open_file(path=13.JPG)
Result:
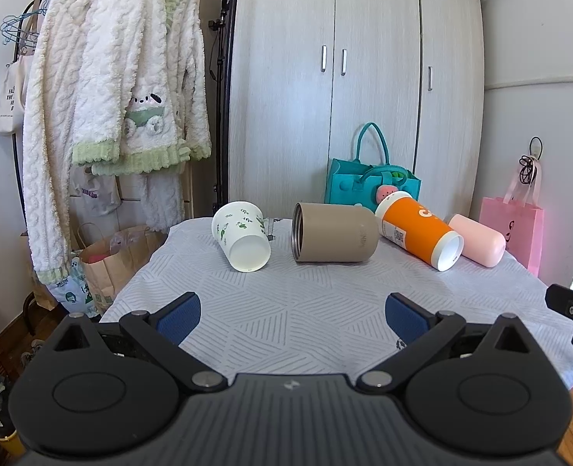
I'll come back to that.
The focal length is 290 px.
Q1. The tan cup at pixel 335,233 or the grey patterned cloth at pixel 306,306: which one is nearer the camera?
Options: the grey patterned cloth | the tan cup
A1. the grey patterned cloth

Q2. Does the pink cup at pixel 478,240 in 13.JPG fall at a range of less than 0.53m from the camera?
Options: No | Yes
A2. Yes

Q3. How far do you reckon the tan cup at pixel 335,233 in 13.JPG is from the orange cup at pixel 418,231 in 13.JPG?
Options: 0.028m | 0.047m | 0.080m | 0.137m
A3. 0.137m

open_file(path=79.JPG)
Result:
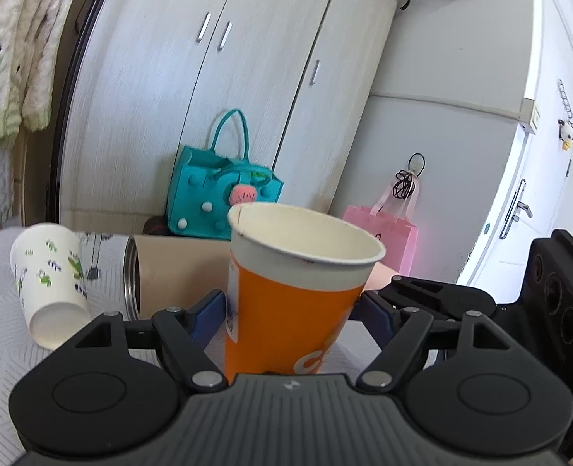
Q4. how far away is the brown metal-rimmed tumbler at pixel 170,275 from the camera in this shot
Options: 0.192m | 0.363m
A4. 0.192m

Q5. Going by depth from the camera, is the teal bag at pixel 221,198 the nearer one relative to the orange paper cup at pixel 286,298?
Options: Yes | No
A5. No

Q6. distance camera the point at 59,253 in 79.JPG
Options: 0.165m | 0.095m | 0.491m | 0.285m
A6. 0.165m

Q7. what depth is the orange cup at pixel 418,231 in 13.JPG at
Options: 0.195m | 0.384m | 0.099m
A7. 0.384m

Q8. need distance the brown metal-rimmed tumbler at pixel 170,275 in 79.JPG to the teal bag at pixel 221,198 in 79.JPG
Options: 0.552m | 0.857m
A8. 0.552m

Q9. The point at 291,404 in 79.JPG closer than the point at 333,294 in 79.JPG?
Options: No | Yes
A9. Yes

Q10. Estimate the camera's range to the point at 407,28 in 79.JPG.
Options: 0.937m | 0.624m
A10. 0.937m

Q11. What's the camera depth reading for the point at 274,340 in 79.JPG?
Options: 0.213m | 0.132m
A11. 0.132m

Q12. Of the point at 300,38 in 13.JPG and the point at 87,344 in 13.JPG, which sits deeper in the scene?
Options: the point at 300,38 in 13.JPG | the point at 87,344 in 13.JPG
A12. the point at 300,38 in 13.JPG

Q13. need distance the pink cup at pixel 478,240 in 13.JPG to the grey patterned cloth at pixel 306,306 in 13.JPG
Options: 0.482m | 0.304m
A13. 0.304m

